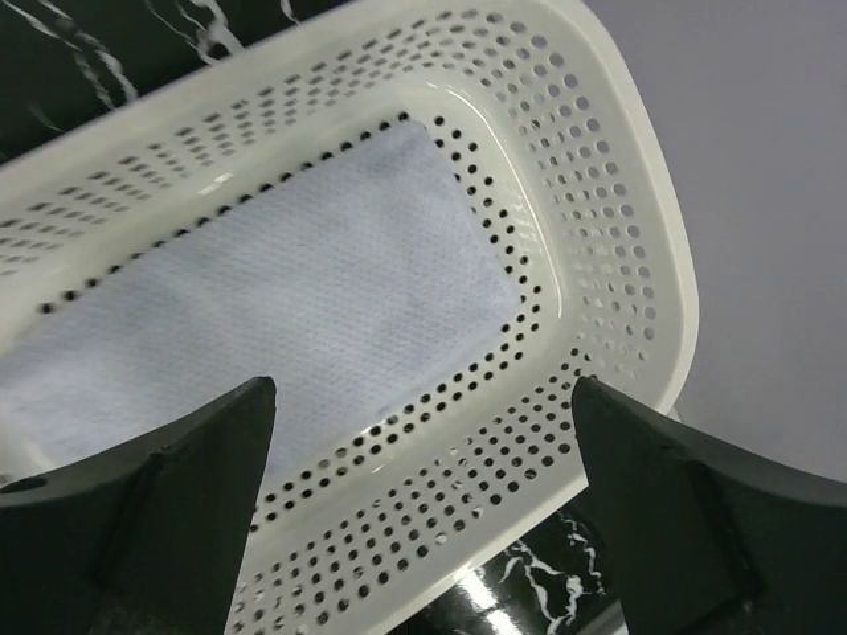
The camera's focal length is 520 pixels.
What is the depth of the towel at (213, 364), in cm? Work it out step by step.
Actual size ≈ 25.3 cm
Opposite edges: (46, 454), (478, 223)
Size in the image = √((478 - 46)² + (454 - 223)²) = 490 px
Depth = focal length · actual size / size in the image = 520 · 25.3 / 490 = 26.8 cm
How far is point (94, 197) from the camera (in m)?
0.207
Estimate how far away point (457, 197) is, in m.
0.300
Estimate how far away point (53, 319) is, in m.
0.243
